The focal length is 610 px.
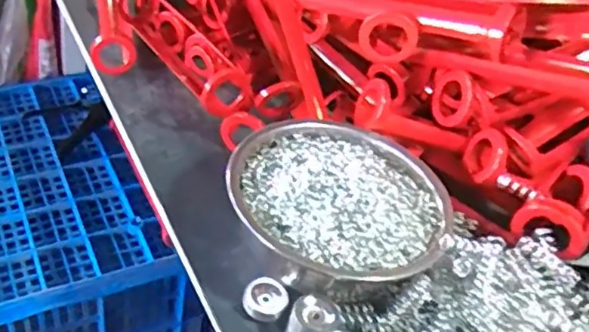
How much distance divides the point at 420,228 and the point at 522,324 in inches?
3.93

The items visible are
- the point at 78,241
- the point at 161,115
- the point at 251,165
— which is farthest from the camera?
the point at 78,241

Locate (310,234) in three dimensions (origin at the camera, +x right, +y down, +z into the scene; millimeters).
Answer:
(11, 54, 487)

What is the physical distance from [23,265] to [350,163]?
44.3 cm

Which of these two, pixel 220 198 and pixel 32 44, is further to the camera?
pixel 32 44

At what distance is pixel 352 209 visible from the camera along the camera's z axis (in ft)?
1.679

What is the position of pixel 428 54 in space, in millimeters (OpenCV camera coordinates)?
(127, -109, 626)

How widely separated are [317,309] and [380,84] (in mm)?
238

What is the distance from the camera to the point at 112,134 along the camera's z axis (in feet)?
2.996

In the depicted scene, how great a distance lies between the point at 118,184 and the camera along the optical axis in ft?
2.768

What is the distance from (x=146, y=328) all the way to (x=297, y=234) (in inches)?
16.33

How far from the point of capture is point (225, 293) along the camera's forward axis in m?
0.516

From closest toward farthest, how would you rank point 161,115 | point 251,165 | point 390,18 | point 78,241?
1. point 251,165
2. point 390,18
3. point 161,115
4. point 78,241

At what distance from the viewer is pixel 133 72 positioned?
733mm

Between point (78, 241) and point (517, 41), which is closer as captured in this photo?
point (517, 41)

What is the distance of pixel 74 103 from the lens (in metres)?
0.952

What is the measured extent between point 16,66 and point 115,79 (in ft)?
1.258

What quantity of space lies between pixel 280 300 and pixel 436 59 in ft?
0.949

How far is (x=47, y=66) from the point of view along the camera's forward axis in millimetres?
1004

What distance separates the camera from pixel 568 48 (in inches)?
24.29

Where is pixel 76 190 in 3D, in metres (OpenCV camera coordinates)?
(-0.314, 0.036, 0.838)

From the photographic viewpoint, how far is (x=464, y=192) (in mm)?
681

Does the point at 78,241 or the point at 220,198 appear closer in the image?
the point at 220,198
